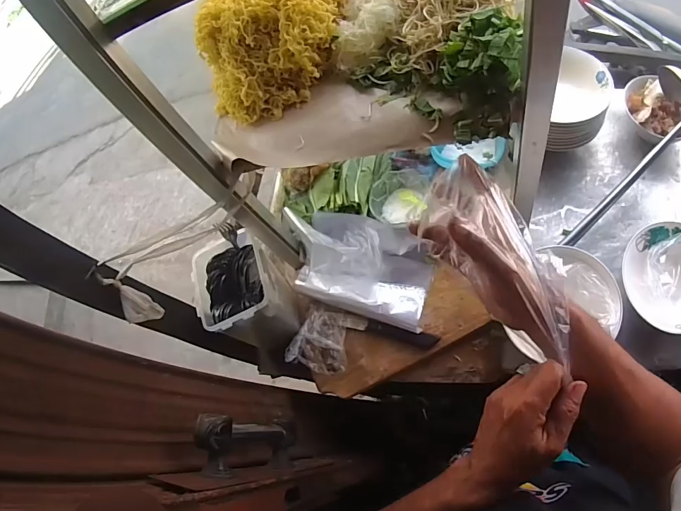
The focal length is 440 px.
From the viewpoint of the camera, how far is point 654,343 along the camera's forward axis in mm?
501

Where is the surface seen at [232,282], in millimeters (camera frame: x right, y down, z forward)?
(-148, 35, 579)

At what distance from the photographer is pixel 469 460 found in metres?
0.358

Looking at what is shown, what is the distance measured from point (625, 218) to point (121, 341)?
2439mm

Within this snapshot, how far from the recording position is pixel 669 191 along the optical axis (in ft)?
1.927

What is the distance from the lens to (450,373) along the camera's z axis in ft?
1.999

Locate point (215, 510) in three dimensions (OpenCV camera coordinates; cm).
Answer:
(-11.3, 19.9, 29.7)

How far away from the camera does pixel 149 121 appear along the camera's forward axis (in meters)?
0.386

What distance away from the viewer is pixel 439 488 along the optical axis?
359mm

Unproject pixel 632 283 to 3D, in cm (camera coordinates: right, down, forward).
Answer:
(40.9, 3.8, 51.3)

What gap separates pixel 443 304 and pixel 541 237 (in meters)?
0.196

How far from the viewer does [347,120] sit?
1.509 ft

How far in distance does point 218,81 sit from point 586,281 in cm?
56.6

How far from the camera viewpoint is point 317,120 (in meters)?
0.478

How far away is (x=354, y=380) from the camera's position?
631mm
